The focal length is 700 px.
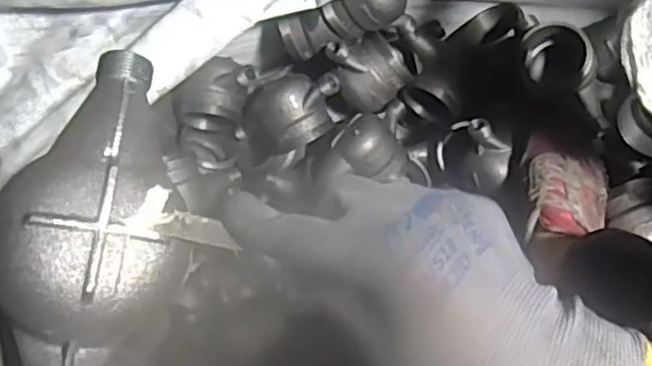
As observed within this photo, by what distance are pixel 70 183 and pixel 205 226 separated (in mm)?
56

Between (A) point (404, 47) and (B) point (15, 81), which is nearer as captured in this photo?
(B) point (15, 81)

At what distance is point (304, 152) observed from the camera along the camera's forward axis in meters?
0.897

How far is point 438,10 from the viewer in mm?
855

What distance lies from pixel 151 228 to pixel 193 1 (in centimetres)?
41.9

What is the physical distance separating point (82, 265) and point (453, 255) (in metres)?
0.140

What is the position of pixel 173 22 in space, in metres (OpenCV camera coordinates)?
(-0.143, -0.152, 0.653)

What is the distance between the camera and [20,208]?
27.5 cm

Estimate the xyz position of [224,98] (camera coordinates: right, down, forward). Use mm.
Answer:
(-121, -103, 840)

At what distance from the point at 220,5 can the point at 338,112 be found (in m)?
0.242

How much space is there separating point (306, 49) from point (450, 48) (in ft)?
0.589

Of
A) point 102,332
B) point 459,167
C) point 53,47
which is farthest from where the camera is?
point 459,167

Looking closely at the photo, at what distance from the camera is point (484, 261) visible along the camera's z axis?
259 mm

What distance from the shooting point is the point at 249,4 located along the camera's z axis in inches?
26.50

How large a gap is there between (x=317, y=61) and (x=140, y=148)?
564 mm

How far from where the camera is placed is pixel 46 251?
271 millimetres

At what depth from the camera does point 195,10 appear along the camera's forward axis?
654mm

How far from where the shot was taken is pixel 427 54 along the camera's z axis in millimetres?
835

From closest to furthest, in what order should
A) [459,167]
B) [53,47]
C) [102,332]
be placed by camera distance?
[102,332], [53,47], [459,167]

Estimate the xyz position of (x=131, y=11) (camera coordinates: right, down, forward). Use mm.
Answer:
(-194, -173, 698)

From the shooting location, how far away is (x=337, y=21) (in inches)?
30.52

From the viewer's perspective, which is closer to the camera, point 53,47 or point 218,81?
point 53,47
